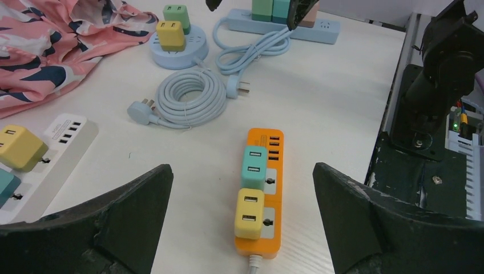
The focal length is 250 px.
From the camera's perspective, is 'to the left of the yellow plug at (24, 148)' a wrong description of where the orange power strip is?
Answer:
yes
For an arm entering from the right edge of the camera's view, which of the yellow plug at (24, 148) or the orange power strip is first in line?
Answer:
the orange power strip
